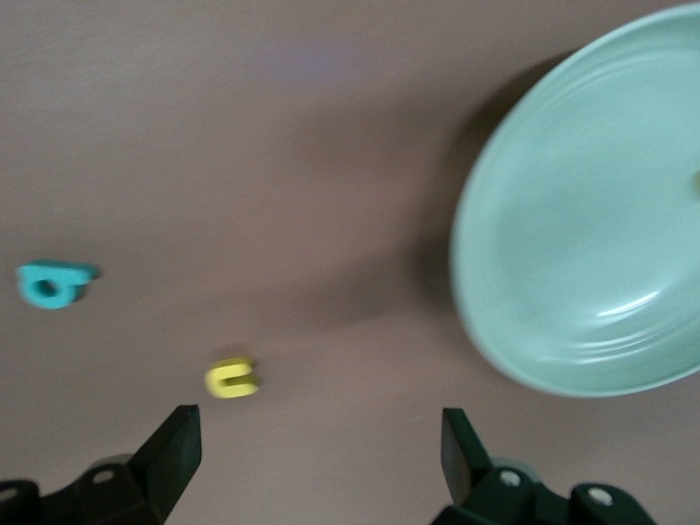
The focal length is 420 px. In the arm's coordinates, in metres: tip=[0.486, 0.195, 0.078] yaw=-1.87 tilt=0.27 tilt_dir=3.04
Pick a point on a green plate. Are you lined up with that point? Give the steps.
Green plate: at (576, 232)
Spot straight below the gripper: (324, 314)
Gap right in the picture ≈ 0.138 m
Gap up in the picture ≈ 0.047 m
Picture right, in the arm's axes = (cos(yaw), sin(yaw)) = (cos(-1.87), sin(-1.87)) = (-0.295, -0.956)
Picture up, in the arm's axes = (-sin(yaw), cos(yaw)) = (0.956, -0.295)
Move = gap right × picture right + gap up × picture up = 0.138 × (-0.295, -0.956) + 0.047 × (0.956, -0.295) = (0.004, -0.146) m
Goal = tip + move = (0.486, 0.195) + (0.004, -0.146) = (0.490, 0.049) m
Distance to move = √(0.004² + (-0.146)²) = 0.146 m
Lined up (within 0.02 m)? 0.146 ≥ 0.02, so no
